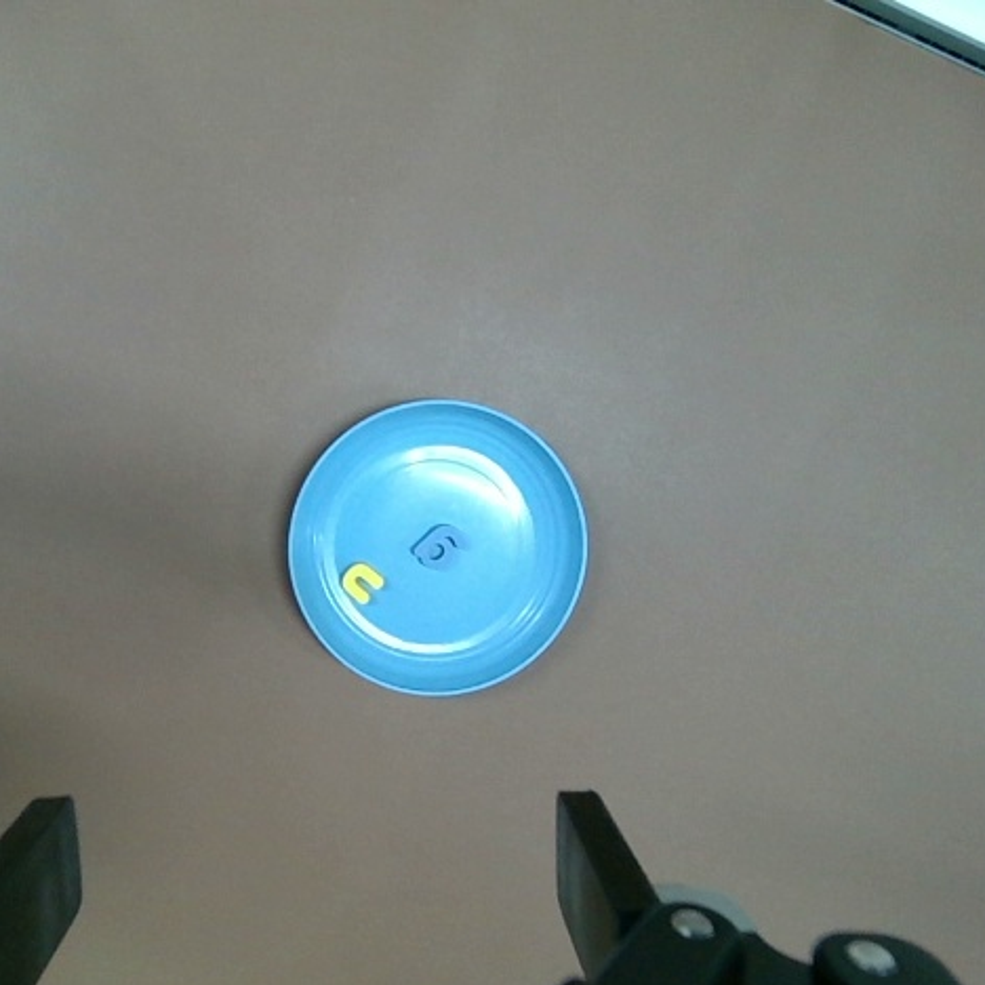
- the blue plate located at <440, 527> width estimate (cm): 19.6
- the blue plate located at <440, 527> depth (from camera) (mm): 550
